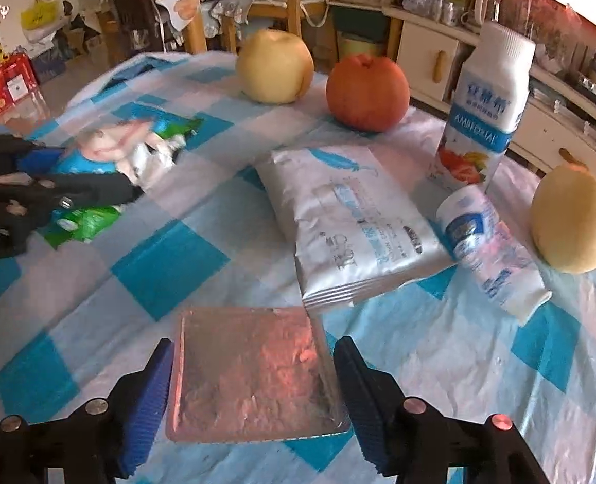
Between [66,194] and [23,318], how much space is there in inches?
4.19

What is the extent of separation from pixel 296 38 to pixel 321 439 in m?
0.33

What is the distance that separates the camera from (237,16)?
117.8cm

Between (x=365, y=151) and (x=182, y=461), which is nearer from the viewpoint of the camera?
(x=182, y=461)

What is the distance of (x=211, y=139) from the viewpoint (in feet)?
0.87

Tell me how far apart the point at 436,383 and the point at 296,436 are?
3.33 inches

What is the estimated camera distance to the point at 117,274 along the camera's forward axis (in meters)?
0.17

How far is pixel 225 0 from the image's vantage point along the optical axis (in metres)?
1.14

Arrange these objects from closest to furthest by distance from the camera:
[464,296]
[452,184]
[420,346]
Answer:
[420,346] → [464,296] → [452,184]

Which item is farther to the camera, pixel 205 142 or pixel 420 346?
pixel 205 142

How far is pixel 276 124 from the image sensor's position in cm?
28.2

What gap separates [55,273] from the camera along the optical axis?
0.17 metres

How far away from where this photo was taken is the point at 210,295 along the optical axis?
165 millimetres

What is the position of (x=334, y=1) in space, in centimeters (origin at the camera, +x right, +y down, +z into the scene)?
(21.9, -114.9, 118.4)

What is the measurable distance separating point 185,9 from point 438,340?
4.963ft

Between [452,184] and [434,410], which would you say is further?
[452,184]

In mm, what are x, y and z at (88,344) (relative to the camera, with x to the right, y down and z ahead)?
(-115, 56, 139)

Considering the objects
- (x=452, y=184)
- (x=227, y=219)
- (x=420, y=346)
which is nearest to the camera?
(x=420, y=346)

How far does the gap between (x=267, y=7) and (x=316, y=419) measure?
1.50 meters

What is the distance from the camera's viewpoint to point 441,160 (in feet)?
0.72

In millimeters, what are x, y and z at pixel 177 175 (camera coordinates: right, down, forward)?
(-93, -54, 232)

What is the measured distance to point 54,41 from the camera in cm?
194.0

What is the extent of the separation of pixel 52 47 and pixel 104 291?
3.43m
